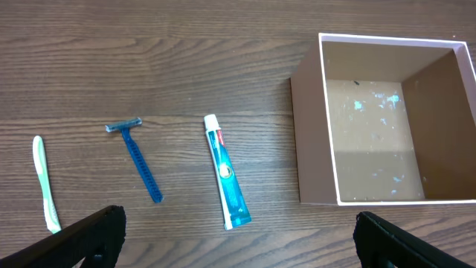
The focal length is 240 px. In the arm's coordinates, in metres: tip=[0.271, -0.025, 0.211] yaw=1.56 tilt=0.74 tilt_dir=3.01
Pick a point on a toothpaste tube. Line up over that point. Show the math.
Toothpaste tube: pixel (236, 216)
Going straight down, the gripper lands at: (218, 208)
Offset right in the image ≈ 0.023 m
Offset up in the image ≈ -0.008 m
Image right, in the arm's axes = (cos(yaw), sin(yaw)) = (cos(1.56), sin(1.56)) = (0.011, 1.000)
Image up, in the arm's axes = (-sin(yaw), cos(yaw)) = (-1.000, 0.011)
Move = offset right * image right + offset up * image up = 0.023 * (0.011, 1.000) + (-0.008) * (-1.000, 0.011) = (0.008, 0.023) m
New position = tip + move = (0.271, -0.025) + (0.008, 0.023) = (0.279, -0.002) m
Distance to move = sqrt(0.008^2 + 0.023^2) = 0.024 m
Lined up to begin with (within 0.02 m)? 0.024 >= 0.02, so no
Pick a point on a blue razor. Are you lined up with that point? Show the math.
Blue razor: pixel (123, 126)
Going straight down, the gripper lands at: (218, 208)
Offset right in the image ≈ -0.124 m
Offset up in the image ≈ 0.099 m
Image right, in the arm's axes = (cos(yaw), sin(yaw)) = (cos(1.56), sin(1.56)) = (0.011, 1.000)
Image up, in the arm's axes = (-sin(yaw), cos(yaw)) = (-1.000, 0.011)
Move = offset right * image right + offset up * image up = -0.124 * (0.011, 1.000) + 0.099 * (-1.000, 0.011) = (-0.100, -0.123) m
New position = tip + move = (0.271, -0.025) + (-0.100, -0.123) = (0.171, -0.148) m
Distance to move = sqrt((-0.100)^2 + (-0.123)^2) = 0.159 m
Lined up (within 0.02 m)? 0.159 >= 0.02, so no
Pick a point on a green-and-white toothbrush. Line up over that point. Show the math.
Green-and-white toothbrush: pixel (37, 155)
Going straight down, the gripper lands at: (218, 208)
Offset right in the image ≈ -0.223 m
Offset up in the image ≈ 0.059 m
Image right, in the arm's axes = (cos(yaw), sin(yaw)) = (cos(1.56), sin(1.56)) = (0.011, 1.000)
Image up, in the arm's axes = (-sin(yaw), cos(yaw)) = (-1.000, 0.011)
Move = offset right * image right + offset up * image up = -0.223 * (0.011, 1.000) + 0.059 * (-1.000, 0.011) = (-0.061, -0.222) m
New position = tip + move = (0.271, -0.025) + (-0.061, -0.222) = (0.210, -0.247) m
Distance to move = sqrt((-0.061)^2 + (-0.222)^2) = 0.230 m
Lined up to begin with (within 0.02 m)? 0.230 >= 0.02, so no
